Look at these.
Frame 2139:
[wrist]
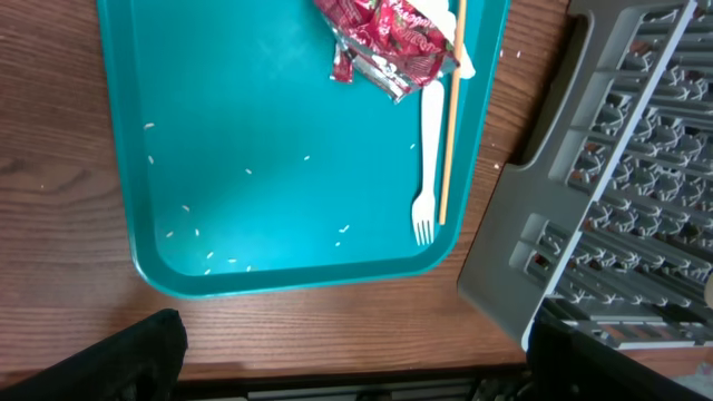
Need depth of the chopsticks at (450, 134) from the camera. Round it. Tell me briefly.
I'd estimate 34 centimeters.
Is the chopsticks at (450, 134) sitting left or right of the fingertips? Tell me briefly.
Looks like right.
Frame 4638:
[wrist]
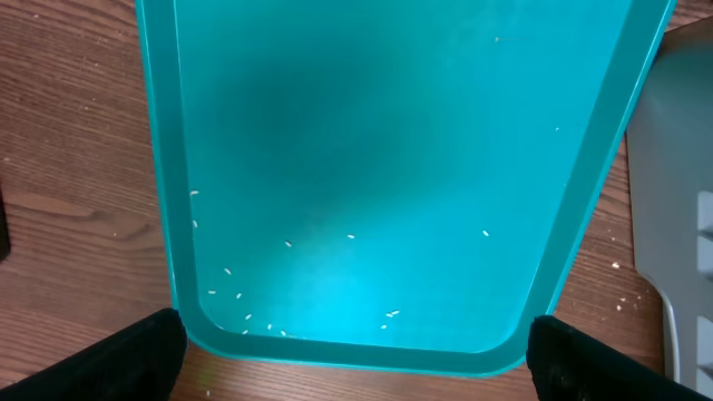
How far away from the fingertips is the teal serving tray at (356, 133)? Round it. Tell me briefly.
17 centimeters, roughly.
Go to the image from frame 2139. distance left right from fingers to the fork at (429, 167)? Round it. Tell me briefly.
Something like 7 centimeters to the right.
